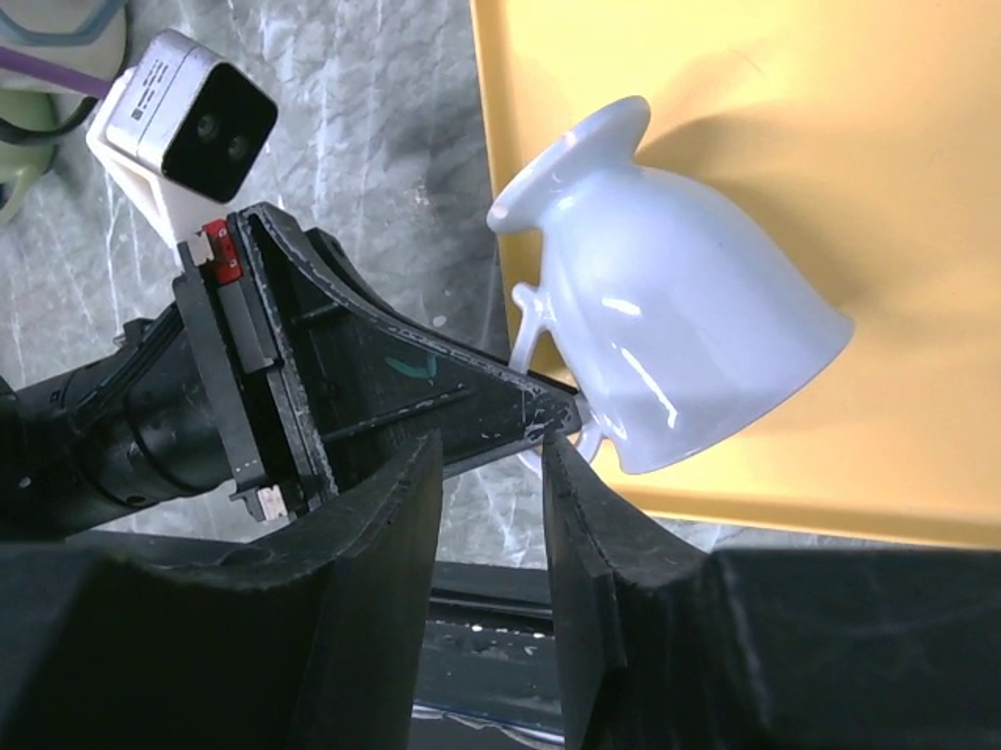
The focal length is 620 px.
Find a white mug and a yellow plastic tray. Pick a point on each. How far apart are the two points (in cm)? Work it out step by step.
White mug: at (685, 327), depth ≈ 17.5 cm
Yellow plastic tray: at (842, 117), depth ≈ 20.5 cm
Offset across the image ≈ 9.6 cm
Depth offset = 20.5 − 17.5 = 3.0 cm
Straight-line distance = √(offset across the image² + depth offset²) = √(9.6² + 3.0²) = 10.1 cm
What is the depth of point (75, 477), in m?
0.196
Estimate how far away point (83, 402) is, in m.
0.196
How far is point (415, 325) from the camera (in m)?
0.199
